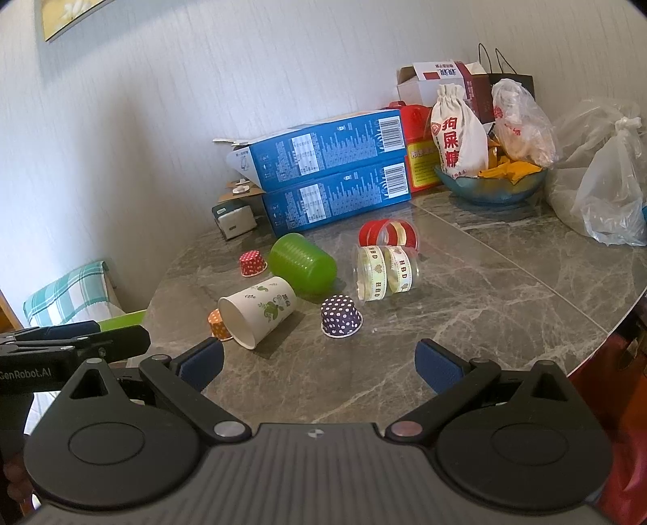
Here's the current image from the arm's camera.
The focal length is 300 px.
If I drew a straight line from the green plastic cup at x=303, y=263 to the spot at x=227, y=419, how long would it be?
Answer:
Just about 350 millimeters.
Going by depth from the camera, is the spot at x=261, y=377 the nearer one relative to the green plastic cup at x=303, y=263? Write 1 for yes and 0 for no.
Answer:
1
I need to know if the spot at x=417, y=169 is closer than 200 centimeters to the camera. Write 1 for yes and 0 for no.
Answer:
1
